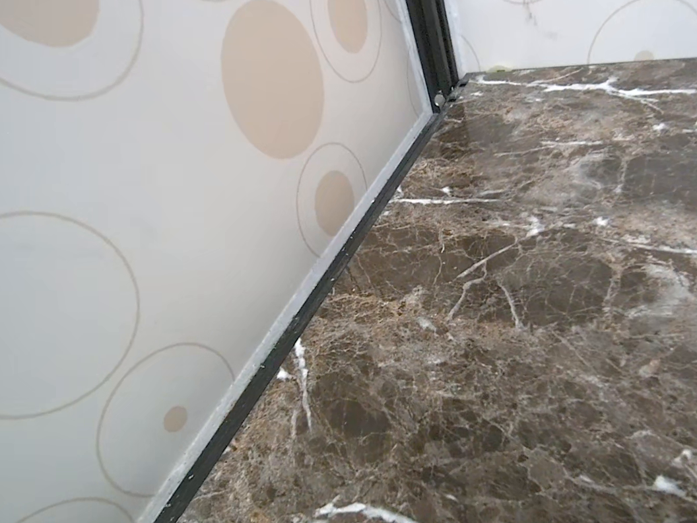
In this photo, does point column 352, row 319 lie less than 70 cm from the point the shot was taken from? Yes
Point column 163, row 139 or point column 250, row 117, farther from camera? Point column 250, row 117
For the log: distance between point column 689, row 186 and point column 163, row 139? 34.2 cm
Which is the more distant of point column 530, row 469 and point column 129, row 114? Point column 129, row 114
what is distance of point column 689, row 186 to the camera 26.8 cm
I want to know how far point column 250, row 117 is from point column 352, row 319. 16.5 cm
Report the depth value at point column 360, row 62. 45.1 cm
